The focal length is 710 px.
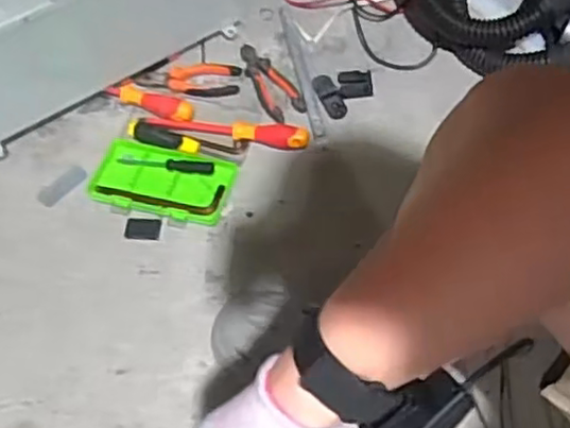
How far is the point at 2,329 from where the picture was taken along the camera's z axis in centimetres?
96.3

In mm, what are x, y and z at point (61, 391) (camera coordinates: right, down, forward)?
(-260, 209, 925)

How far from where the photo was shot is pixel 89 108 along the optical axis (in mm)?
1111

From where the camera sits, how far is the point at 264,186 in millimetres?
1008

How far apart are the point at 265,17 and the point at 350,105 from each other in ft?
0.722

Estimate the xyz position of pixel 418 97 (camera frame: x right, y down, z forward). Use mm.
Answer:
(202, -177, 1045)

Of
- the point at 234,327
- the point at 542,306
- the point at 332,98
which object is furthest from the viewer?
the point at 332,98

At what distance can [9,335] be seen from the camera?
3.153 ft

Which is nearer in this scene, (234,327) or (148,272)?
(234,327)

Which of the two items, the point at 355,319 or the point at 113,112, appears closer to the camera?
the point at 355,319

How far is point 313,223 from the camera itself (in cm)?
97.0

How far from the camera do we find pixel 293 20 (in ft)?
3.700

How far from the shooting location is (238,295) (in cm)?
92.2

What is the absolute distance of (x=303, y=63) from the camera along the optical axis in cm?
110.1

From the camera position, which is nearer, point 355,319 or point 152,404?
point 355,319

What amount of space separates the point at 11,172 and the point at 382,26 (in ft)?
1.920

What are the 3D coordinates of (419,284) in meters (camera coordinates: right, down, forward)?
(0.070, 0.036, 0.362)

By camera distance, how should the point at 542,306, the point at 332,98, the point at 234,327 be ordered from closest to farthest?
the point at 542,306 → the point at 234,327 → the point at 332,98

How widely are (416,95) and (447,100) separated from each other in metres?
0.047

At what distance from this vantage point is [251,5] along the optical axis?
3.859 ft

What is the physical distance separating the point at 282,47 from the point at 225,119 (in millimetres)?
159

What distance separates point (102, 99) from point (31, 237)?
234 mm

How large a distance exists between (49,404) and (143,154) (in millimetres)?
342
